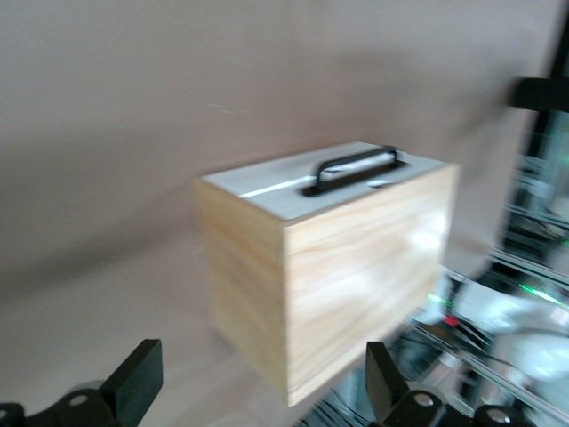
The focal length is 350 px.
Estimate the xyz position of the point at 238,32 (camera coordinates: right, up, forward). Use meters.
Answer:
(-0.065, 0.246, 0.456)

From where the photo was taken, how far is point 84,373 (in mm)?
465

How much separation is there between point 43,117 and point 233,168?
0.789 feet

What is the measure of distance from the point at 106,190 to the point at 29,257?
108 millimetres

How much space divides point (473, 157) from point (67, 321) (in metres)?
1.11

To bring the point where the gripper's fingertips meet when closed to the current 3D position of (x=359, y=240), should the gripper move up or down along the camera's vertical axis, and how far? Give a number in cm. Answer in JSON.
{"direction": "up", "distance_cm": 3.4}

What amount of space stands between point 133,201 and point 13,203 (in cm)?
12.1

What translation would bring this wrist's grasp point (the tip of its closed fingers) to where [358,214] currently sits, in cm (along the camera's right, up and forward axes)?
(9.4, 6.5, 23.8)

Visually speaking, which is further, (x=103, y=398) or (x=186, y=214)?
(x=186, y=214)

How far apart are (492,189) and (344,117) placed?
2.995 ft

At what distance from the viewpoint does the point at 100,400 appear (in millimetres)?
103

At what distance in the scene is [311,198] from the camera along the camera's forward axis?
40.0 cm

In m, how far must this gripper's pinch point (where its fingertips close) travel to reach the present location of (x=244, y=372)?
0.58

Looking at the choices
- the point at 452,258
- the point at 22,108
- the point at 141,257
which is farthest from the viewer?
the point at 452,258

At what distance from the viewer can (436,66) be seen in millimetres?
773

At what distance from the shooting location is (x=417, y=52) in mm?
711

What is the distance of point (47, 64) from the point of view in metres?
0.34

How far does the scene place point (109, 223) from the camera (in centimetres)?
42.5

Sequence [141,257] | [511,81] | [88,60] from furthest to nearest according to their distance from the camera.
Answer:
1. [511,81]
2. [141,257]
3. [88,60]

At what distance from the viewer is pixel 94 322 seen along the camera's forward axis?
17.83 inches

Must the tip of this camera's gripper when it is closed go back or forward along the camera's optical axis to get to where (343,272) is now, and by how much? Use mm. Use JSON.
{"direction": "forward", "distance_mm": 255}

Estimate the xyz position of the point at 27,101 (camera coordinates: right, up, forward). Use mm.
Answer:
(-257, 114, 337)

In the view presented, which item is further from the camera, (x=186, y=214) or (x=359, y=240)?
(x=186, y=214)

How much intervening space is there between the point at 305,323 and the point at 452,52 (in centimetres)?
73.7

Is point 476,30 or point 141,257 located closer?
point 141,257

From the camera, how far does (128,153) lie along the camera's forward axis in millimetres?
413

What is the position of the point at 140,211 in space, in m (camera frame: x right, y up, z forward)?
(-0.190, 0.008, 0.445)
